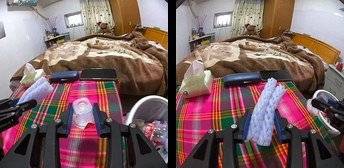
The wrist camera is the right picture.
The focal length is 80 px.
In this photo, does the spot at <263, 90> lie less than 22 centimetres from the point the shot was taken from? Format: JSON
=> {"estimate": true}
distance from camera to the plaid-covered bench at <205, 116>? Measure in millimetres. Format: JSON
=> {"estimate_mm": 177}
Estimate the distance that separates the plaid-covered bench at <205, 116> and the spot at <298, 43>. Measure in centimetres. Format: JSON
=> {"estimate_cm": 183.5}
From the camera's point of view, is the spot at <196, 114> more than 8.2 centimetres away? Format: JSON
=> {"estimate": true}
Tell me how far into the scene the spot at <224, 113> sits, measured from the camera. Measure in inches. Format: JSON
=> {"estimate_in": 7.8}
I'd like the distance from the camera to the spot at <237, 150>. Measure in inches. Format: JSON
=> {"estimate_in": 5.0}
